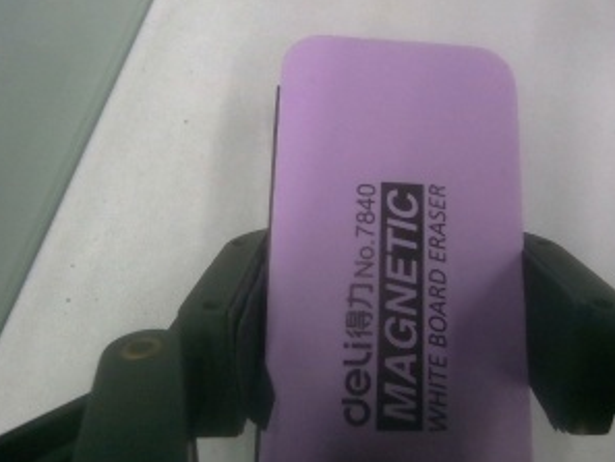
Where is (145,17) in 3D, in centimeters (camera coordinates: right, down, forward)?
(-4.4, -5.8, 12.7)

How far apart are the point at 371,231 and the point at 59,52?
0.086m

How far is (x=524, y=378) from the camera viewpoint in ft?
0.237

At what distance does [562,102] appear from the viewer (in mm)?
124

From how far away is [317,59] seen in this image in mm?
82

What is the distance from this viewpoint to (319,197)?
0.077 metres

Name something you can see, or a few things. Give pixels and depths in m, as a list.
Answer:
- purple eraser (398,268): 0.074 m

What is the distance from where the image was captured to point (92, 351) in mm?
110

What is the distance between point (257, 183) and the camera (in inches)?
4.66

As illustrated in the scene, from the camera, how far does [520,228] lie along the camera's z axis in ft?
0.254

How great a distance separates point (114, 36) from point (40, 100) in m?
0.027

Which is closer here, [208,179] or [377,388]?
[377,388]

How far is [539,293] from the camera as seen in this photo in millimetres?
72

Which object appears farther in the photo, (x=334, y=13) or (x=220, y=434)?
(x=334, y=13)

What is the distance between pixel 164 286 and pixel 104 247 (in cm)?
1.8

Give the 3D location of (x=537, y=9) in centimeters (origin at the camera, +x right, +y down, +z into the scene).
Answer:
(6.9, -6.7, 13.0)

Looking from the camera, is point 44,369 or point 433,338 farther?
point 44,369

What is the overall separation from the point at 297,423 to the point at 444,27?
11.4cm
